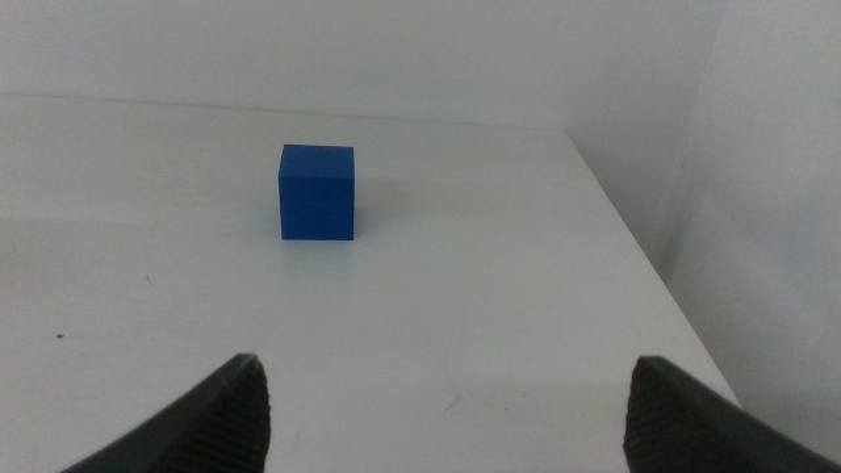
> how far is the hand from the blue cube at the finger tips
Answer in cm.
30.7 cm
